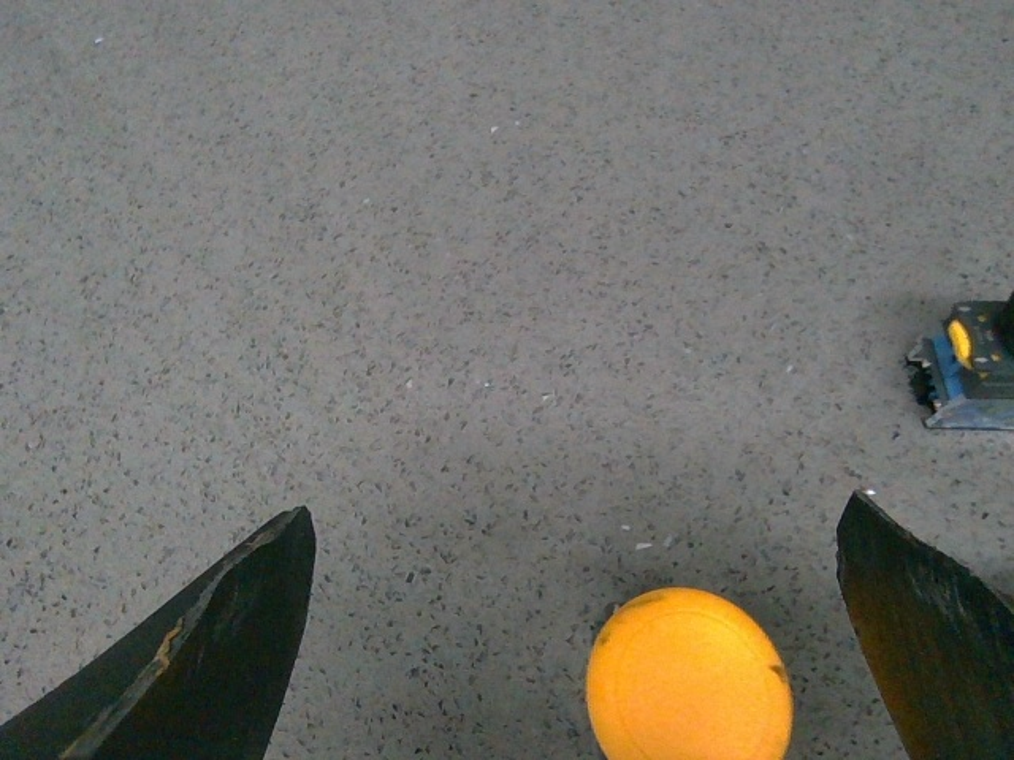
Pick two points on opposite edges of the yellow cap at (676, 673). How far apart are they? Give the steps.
True size ≈ 3.7 cm
Edge pixels: (587, 673), (786, 673)
Apparent size = 786 - 587 = 199 px
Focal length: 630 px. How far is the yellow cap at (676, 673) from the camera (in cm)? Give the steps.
Distance = focal length × true size / apparent size = 630 × 3.7 / 199 = 11.7 cm
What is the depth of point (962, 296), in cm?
23.9
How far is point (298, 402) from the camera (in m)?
0.23
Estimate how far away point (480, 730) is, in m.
0.18
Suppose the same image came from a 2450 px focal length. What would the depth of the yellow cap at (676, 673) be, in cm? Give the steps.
Distance = focal length × true size / apparent size = 2450 × 3.7 / 199 = 45.6 cm
